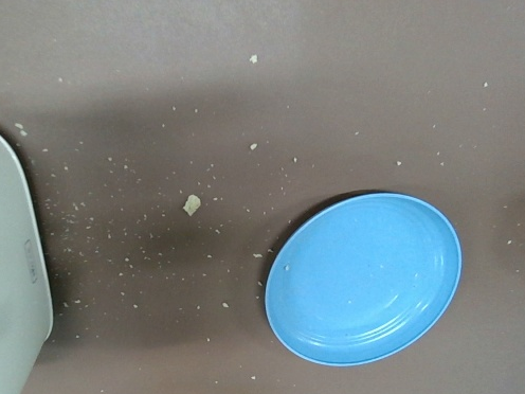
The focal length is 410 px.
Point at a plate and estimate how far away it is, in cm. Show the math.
Position in the image: (365, 276)
Edge pixels: (270, 325), (455, 233)
Size in the image = √((455 − 270)² + (325 − 233)²) = 207 px
True size ≈ 19.7 cm
Depth = focal length × true size / size in the image = 410 × 19.7 / 207 = 39.0 cm
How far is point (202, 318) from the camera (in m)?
0.44
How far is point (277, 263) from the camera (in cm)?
39.6
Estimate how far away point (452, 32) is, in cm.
32.6
